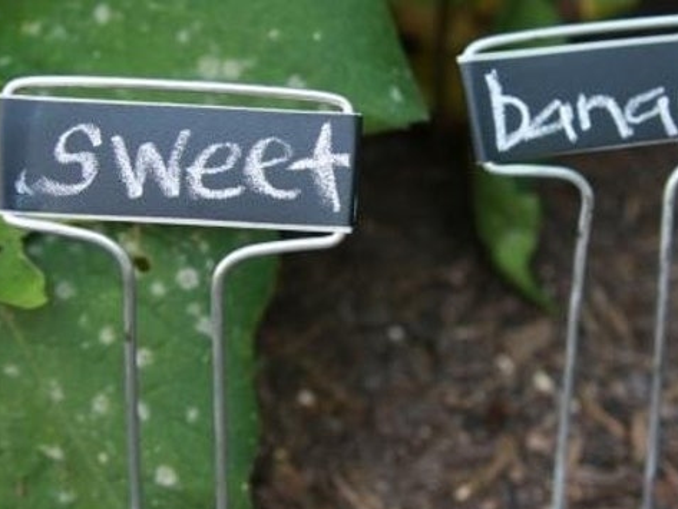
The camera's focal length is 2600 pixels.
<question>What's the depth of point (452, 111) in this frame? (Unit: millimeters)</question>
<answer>roughly 892 mm</answer>
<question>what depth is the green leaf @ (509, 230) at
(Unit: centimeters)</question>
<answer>roughly 83.9 cm</answer>
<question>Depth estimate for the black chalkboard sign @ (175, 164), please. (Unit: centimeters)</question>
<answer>roughly 62.3 cm</answer>
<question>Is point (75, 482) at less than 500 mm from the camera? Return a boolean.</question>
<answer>false</answer>
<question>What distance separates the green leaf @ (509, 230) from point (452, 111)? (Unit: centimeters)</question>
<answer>roughly 7.0 cm</answer>
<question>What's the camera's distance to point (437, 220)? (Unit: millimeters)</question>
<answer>roughly 881 mm</answer>
